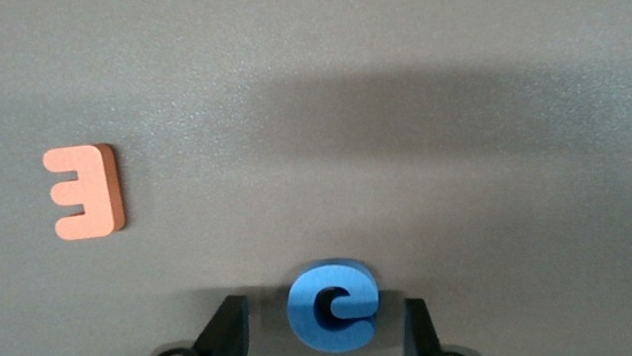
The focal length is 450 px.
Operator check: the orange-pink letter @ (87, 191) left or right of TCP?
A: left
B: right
A: left
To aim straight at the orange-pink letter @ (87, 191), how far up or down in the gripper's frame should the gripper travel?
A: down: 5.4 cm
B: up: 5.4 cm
B: up: 5.4 cm
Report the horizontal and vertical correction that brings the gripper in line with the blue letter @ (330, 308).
Right: 0.3 cm / up: 1.2 cm
